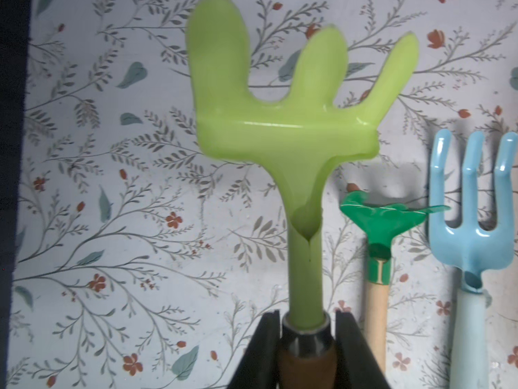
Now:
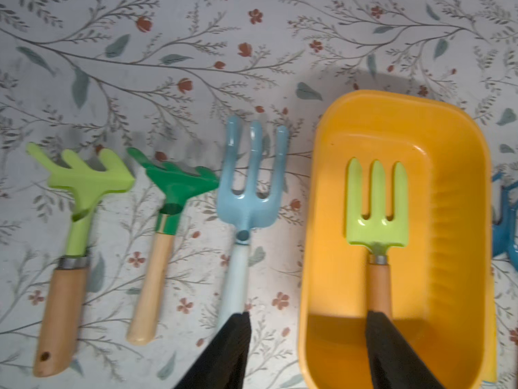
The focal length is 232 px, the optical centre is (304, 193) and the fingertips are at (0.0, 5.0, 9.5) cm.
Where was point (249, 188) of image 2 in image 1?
[467, 219]
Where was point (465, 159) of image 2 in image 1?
out of view
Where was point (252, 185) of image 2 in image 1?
[471, 214]
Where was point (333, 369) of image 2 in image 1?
out of view
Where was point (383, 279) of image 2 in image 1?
out of view
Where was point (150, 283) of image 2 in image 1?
[376, 343]
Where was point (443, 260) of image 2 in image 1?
out of view
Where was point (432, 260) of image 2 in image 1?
out of view
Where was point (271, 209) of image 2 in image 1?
[503, 244]
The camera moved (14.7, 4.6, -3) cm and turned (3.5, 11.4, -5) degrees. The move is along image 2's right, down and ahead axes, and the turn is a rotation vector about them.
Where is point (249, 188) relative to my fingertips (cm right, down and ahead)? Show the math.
Match in image 1: (467, 219)
Lens distortion: small
Without the rotation = (467, 219) rotated by (-3.5, -11.4, 5) degrees = (404, 241)
Parallax in x = 404 - 249 = 155 px
Pixels from centre = 404 - 304 = 100 px
Depth = (focal length · move right - pixels from centre · move ahead) / parallax = (232 · 14.7 - 100 · (-3)) / 155 = (3410.4 - (-300)) / 155 = 3710.4 / 155 = 23.9 cm
Right of the camera = (x - centre x) · depth / focal length = (249 - 304) · 23.9 / 232 = -5.7 cm
Down from the camera = (y - centre y) · depth / focal length = (188 - 193) · 23.9 / 232 = -0.5 cm
From the fingertips = (right, down, depth) - fingertips = (-5.7, -0.5, 23.9) - (0.0, 5.0, 9.5) = (-5.7, -5.5, 14.4) cm
Between the fingers? no
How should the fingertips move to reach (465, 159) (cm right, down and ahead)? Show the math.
Match in image 1: out of view, so can't triangulate
Depth ≈ 22.7 cm
Right of the camera ≈ 15.8 cm
Down from the camera ≈ -3.1 cm
From the fingertips = (right, down, depth) - fingertips = (15.8, -3.1, 22.7) - (0.0, 5.0, 9.5) = (15.8, -8.1, 13.2) cm
Between the fingers? no
